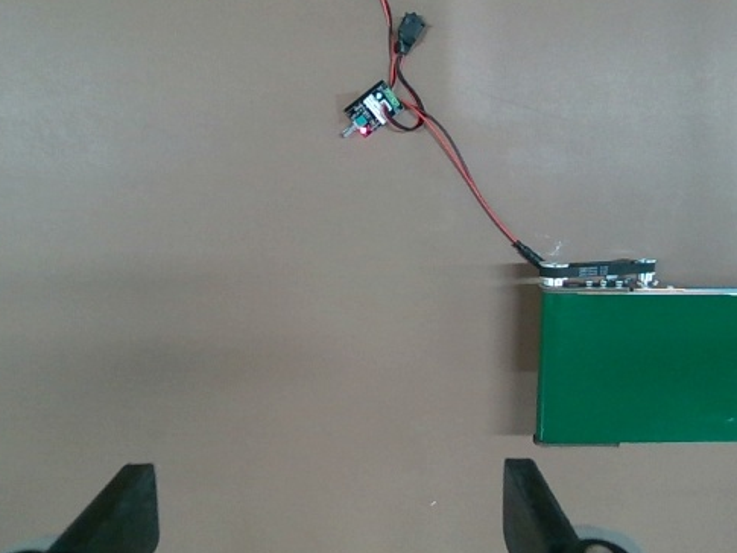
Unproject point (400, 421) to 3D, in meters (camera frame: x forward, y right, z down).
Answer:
(0.648, 0.035, 0.158)

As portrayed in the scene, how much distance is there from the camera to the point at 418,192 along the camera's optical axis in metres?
0.606

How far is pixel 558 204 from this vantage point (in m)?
0.608

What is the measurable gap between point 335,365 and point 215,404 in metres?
0.138

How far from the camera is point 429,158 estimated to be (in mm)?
600

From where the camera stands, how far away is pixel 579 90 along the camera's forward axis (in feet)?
1.928

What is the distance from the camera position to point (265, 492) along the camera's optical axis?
0.662 meters

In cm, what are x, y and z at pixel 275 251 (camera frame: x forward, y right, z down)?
(61.6, -9.7, -2.7)

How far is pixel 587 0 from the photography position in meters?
0.572

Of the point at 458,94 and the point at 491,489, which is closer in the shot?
the point at 458,94

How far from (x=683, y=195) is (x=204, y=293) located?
512 millimetres

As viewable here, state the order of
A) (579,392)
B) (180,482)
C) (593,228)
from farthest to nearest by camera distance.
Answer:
(180,482) > (593,228) > (579,392)

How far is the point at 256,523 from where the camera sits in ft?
2.191

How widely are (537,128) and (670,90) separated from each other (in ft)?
0.463

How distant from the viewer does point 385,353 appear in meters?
0.635

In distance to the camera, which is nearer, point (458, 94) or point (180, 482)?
point (458, 94)

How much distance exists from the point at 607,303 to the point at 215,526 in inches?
19.09

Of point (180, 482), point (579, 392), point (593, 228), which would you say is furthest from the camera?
point (180, 482)

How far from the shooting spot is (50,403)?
2.107ft

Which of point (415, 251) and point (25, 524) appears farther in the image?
point (25, 524)

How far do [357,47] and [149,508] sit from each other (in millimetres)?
521

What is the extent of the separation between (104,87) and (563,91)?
0.465 meters

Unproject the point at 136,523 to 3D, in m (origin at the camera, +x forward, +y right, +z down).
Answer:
(0.139, -0.054, 0.058)
